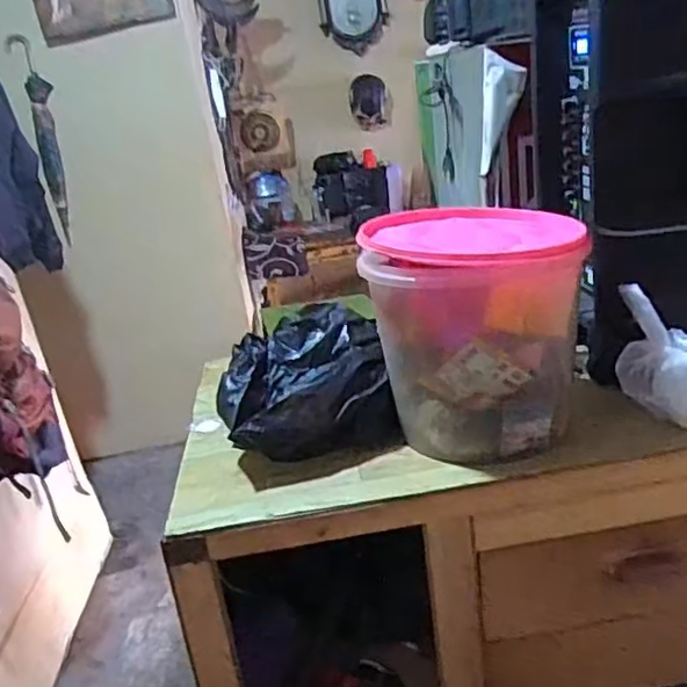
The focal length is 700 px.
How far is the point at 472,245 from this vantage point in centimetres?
84.1

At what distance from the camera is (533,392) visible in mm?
779

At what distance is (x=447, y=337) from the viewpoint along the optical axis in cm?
77.2

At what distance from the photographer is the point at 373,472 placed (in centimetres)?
82.4

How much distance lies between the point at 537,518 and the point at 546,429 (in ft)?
0.35

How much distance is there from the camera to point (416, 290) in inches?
29.35

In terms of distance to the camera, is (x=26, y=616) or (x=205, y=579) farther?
(x=26, y=616)

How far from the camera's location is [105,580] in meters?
2.47

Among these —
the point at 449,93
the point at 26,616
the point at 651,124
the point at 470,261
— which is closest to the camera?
the point at 470,261

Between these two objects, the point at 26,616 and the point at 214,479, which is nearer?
the point at 214,479

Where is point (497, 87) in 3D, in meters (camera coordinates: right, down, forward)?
(0.291, -0.485, 1.333)

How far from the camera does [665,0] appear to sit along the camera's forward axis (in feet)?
2.45

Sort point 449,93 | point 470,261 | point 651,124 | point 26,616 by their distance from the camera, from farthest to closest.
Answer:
point 26,616 > point 449,93 > point 651,124 > point 470,261

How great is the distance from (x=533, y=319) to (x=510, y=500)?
0.688ft

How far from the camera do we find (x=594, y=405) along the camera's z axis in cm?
95.9

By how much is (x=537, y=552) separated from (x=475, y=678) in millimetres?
175

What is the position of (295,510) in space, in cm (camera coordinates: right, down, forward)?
(-5.3, 18.3, 77.4)

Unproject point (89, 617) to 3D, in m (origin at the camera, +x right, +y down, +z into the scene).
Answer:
(-0.837, 0.906, 2.323)

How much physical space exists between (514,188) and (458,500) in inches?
32.57

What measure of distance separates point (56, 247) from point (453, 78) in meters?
1.48

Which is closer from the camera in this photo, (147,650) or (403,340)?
(403,340)

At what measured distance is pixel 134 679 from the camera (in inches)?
79.61
